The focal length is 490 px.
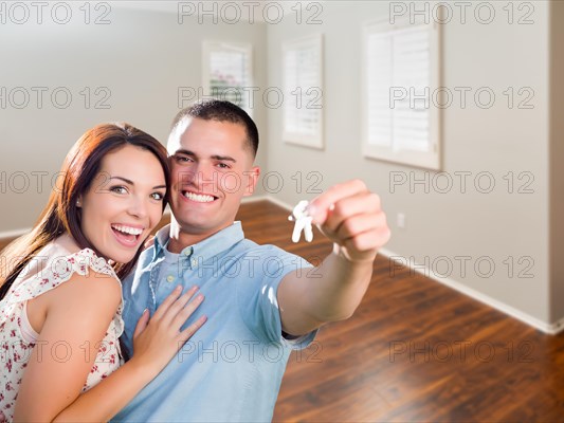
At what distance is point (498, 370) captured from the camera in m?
2.50

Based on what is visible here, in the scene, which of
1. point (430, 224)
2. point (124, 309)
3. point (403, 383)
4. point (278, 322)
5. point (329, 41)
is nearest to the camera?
point (278, 322)

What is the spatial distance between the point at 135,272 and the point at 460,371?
1.98 meters

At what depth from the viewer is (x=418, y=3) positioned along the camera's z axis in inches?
143

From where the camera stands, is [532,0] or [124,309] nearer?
[124,309]

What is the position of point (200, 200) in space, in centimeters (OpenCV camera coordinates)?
(-18, -2, 105)

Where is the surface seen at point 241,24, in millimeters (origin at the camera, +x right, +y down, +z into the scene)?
(-522, -2427, 6339)

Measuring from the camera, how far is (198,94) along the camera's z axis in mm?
6112

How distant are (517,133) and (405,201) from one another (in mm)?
1217

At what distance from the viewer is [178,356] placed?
923 millimetres

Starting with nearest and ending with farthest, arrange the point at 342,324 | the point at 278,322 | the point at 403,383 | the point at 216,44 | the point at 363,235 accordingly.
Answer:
the point at 363,235 < the point at 278,322 < the point at 403,383 < the point at 342,324 < the point at 216,44

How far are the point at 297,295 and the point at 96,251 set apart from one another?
0.43 meters

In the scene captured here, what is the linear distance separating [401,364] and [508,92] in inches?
69.8

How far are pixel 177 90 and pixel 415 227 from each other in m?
3.52

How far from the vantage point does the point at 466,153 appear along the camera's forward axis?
11.1ft

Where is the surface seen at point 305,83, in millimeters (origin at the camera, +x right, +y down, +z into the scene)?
(267, -1476, 5602)

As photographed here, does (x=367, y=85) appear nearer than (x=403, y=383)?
No

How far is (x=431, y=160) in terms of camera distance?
366 cm

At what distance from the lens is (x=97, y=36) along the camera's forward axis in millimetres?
5408

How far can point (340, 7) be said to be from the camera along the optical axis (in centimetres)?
474

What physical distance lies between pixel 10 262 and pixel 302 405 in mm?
1582

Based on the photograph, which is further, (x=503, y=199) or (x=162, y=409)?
(x=503, y=199)

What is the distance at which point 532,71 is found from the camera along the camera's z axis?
111 inches
